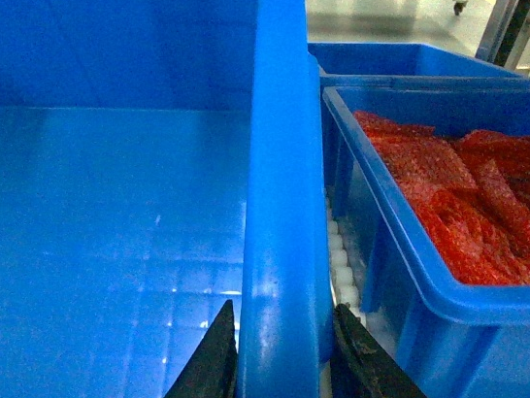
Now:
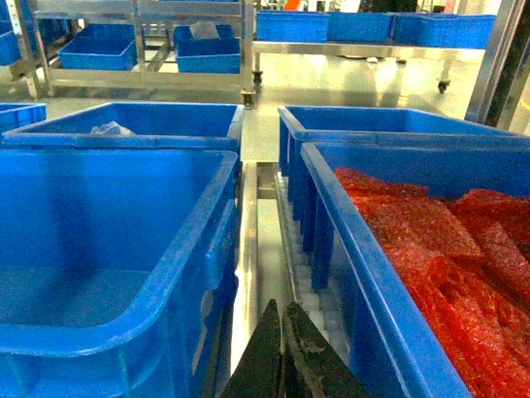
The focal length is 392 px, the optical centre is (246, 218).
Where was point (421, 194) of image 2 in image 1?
[429, 134]
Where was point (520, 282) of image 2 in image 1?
[504, 209]
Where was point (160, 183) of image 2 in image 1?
hidden
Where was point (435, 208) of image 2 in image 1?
[440, 147]
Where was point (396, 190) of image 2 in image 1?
[407, 131]
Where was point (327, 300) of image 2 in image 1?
[345, 226]
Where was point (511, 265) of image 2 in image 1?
[499, 195]
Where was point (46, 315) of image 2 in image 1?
hidden
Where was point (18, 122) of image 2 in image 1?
hidden
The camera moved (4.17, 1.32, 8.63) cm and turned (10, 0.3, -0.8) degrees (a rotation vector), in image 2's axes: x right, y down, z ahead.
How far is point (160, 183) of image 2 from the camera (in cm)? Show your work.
In image 1: hidden, so can't triangulate
Depth by eye ≈ 45.3 cm
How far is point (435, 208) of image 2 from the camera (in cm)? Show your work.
In image 1: (440, 147)
Lens distortion: small
With the camera's turn undone = (440, 147) rotated by (-10, -0.3, 0.8) degrees = (435, 219)
Parallax in y = 219 − 208 = 11 px
Pixels from centre = 219 − 218 = 1 px
Depth = (focal length × move down − pixels from centre × move ahead) ÷ parallax = (392 × 1.32 − 1 × 8.63) ÷ 11 = (517.44 − 8.63) ÷ 11 = 508.81 ÷ 11 = 46.3 cm
